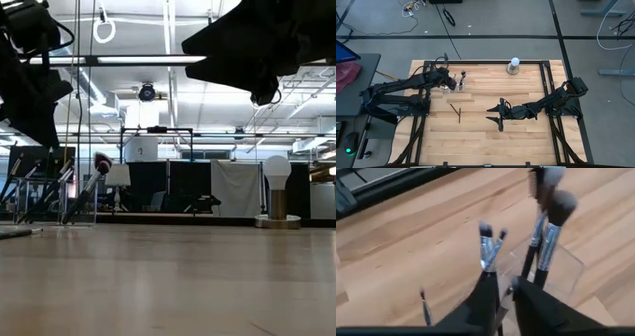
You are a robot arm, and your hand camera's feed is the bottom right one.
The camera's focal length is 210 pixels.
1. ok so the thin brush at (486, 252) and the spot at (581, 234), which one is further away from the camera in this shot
The spot at (581, 234) is deeper.
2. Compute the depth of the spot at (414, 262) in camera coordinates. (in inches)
Estimated at 9.9 inches.
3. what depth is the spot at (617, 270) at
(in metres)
The spot at (617, 270) sits about 0.266 metres away.
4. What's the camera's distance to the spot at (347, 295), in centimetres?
It's roughly 23.4 centimetres from the lens.
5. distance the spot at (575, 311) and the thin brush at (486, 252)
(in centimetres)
About 9.4 centimetres.
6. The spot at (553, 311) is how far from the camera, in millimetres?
Roughly 67 millimetres from the viewpoint.
